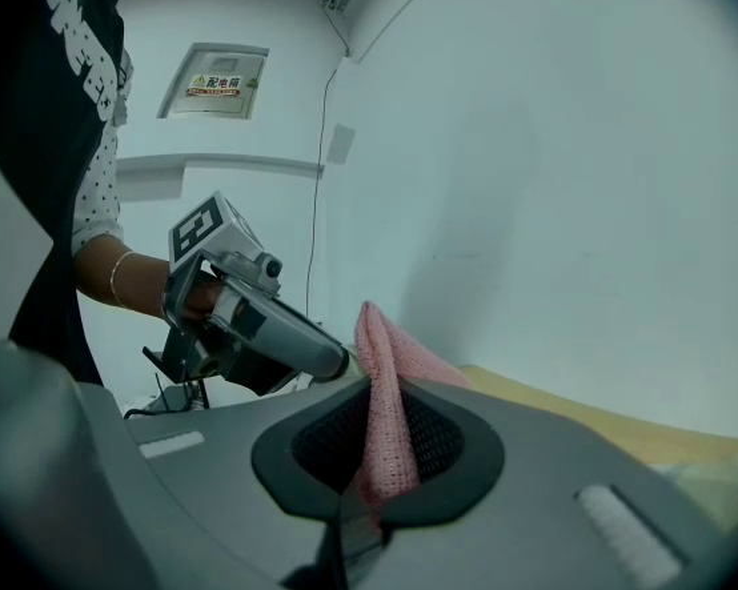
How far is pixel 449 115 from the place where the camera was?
37.4cm

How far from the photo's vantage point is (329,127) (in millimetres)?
805

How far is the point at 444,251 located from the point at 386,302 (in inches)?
11.39

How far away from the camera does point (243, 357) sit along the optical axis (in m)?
0.168

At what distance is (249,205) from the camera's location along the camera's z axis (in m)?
0.813

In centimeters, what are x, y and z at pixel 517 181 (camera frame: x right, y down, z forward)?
(27.5, -20.8, 28.4)

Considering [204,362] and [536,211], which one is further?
[536,211]

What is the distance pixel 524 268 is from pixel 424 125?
48.3 centimetres

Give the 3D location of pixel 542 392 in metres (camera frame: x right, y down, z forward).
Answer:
(0.308, 0.183, 0.274)

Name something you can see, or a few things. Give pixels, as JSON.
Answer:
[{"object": "pink cloth", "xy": [382, 366]}]

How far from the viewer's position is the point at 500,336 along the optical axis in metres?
0.356

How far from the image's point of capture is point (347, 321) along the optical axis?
96.4cm

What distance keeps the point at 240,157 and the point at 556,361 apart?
1268 millimetres

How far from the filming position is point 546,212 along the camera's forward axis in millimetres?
251

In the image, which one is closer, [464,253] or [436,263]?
[464,253]

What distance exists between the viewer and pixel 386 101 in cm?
57.6

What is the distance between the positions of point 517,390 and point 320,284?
958mm

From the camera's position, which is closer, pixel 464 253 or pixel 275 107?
pixel 464 253
